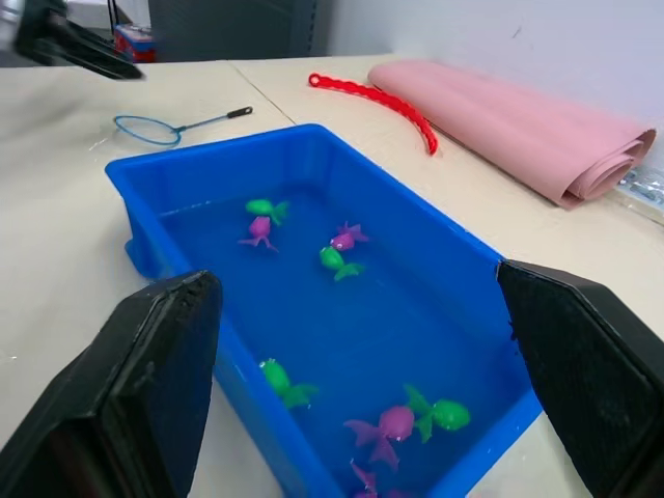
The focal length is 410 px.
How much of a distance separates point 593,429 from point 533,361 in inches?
0.75

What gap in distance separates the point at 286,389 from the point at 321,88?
0.56 m

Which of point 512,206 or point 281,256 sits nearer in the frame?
point 281,256

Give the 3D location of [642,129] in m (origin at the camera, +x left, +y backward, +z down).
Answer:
(-0.426, -0.551, -0.160)

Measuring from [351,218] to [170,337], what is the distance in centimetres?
31.1

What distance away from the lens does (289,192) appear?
37.6cm

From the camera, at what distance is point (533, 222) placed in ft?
1.57

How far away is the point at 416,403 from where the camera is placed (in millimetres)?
241

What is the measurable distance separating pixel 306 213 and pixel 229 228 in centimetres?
7.2

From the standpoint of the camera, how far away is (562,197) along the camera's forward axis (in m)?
0.52

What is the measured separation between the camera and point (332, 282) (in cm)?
31.4

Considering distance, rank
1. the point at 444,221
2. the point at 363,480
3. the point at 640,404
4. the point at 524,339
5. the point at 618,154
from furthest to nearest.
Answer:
the point at 618,154, the point at 444,221, the point at 363,480, the point at 524,339, the point at 640,404

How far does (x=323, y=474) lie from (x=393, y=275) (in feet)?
0.63

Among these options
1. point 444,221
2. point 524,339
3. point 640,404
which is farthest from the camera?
point 444,221

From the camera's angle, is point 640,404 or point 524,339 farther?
point 524,339

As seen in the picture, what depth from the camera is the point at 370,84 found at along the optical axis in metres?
0.72

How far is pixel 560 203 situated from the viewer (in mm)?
507

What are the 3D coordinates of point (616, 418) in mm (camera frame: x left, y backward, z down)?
(-43, -61, 26)

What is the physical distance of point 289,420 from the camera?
6.58 inches

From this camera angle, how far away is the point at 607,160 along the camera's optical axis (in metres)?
0.49

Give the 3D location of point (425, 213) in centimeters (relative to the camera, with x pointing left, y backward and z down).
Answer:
(-7.0, -30.6, -2.5)

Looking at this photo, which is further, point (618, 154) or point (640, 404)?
point (618, 154)

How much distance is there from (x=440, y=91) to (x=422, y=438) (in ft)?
1.79
